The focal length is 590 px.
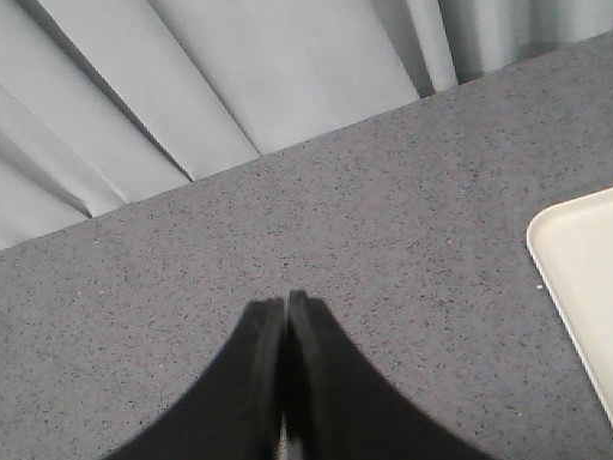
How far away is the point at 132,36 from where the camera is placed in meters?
0.516

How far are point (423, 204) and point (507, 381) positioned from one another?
0.596 ft

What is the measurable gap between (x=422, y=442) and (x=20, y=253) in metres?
0.746

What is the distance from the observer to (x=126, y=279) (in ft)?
2.081

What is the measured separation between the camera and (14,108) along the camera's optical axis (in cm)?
58.2

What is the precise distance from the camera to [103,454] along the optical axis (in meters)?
0.518

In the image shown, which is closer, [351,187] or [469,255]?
[469,255]

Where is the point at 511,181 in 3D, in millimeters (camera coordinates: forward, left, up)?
(544, -187, 45)

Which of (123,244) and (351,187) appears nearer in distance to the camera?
(351,187)

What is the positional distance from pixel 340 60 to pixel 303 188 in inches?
5.41

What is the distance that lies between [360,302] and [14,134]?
0.401 metres

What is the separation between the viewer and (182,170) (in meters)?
0.676

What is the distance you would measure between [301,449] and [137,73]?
0.513 metres

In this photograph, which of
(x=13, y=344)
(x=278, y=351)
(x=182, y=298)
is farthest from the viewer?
(x=13, y=344)

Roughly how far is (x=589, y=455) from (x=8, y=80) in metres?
0.560

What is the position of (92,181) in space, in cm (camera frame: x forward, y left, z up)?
(66.8, 24.6, 5.6)

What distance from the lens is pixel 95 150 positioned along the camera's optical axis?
0.619m

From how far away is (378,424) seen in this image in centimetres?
7.2

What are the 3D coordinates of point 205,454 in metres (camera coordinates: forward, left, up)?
(0.065, 0.011, -0.024)

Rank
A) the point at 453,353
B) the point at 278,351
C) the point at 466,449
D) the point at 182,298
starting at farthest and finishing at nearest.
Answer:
the point at 182,298
the point at 453,353
the point at 278,351
the point at 466,449

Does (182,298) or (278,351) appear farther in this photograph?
(182,298)

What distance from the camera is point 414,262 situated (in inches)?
20.84

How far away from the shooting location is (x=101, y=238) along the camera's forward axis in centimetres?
68.5
